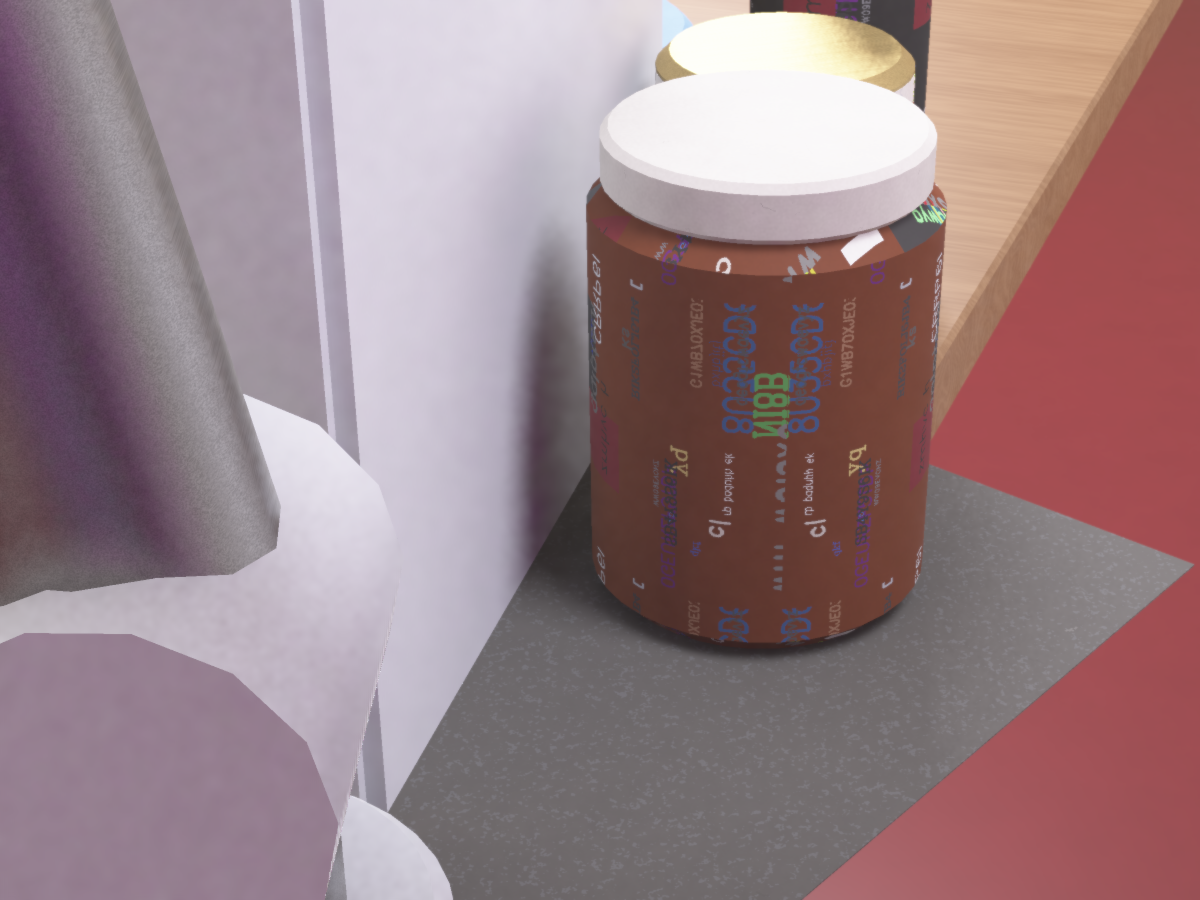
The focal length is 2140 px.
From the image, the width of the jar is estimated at 3.3 inches.
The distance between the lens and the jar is 19.4 inches.
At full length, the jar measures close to 5.7 inches.
